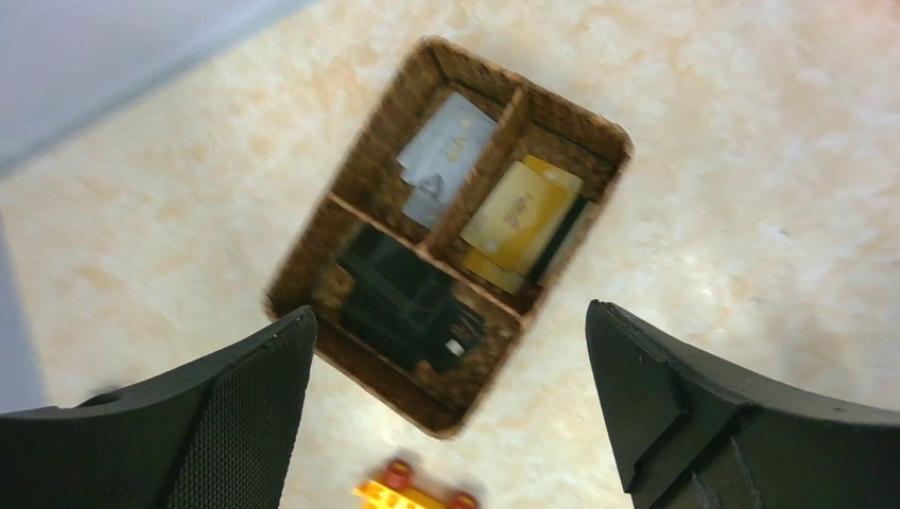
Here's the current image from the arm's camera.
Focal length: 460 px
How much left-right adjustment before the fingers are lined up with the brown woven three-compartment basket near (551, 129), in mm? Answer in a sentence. The arm's lateral step to align the jaws with the brown woven three-compartment basket near (551, 129) is 83 millimeters to the right.
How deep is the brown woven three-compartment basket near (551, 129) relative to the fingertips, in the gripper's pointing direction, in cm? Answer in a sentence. Ignoring sideways offset, the brown woven three-compartment basket near (551, 129) is ahead of the fingertips along the tool axis by 26.6 centimeters.
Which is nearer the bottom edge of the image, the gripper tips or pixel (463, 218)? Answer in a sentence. The gripper tips are closer to the bottom edge than pixel (463, 218).
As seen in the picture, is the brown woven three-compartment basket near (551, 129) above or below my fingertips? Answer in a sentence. In the picture, the brown woven three-compartment basket near (551, 129) is above the fingertips.
